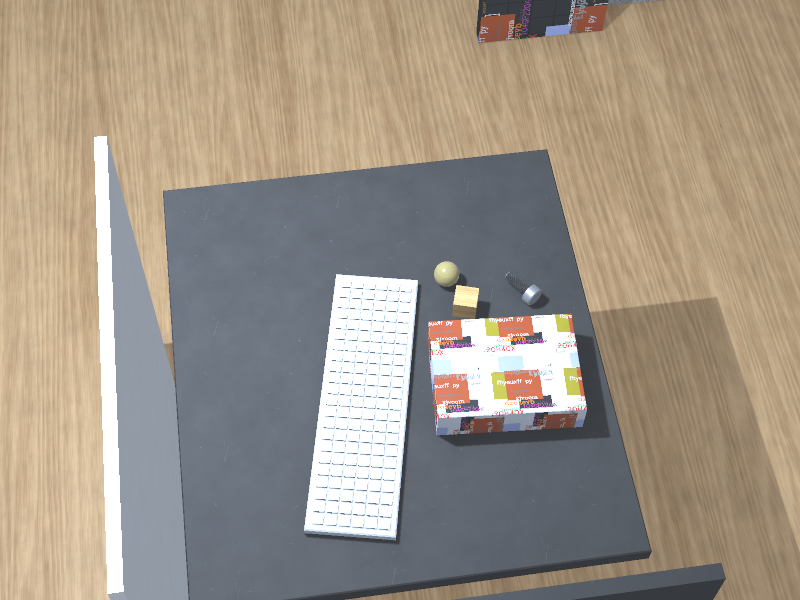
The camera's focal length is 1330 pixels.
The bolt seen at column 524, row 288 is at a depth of 2.09 m.
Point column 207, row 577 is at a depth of 1.85 m.
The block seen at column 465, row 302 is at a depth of 2.06 m.
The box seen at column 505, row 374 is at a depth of 1.97 m.
